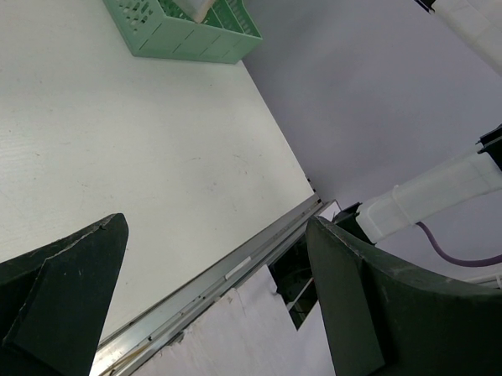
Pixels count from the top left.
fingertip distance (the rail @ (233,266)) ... 0.359 meters
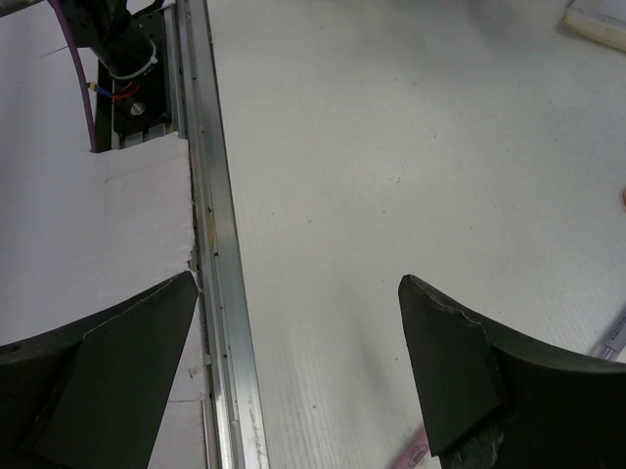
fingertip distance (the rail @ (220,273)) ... 0.221 meters
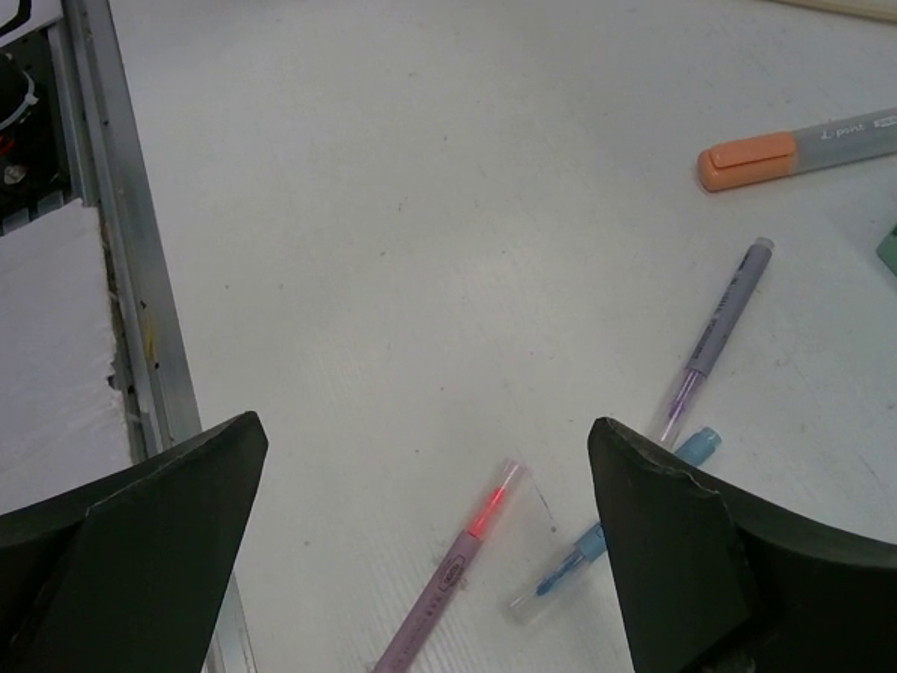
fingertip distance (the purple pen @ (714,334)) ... 0.187 meters
